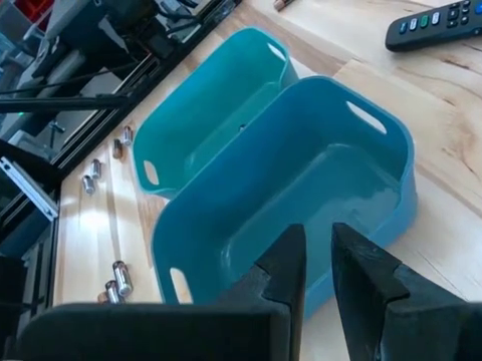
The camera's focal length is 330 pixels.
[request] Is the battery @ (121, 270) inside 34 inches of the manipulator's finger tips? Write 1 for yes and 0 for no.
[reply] 1
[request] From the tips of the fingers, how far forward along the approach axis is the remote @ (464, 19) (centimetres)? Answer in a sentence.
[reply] In the gripper's forward direction, the gap from the tips to the remote @ (464, 19) measures 23.1 centimetres.
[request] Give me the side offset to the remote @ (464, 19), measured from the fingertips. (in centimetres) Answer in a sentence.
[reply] Relative to the jaws, the side-to-side position of the remote @ (464, 19) is 15.1 centimetres right.
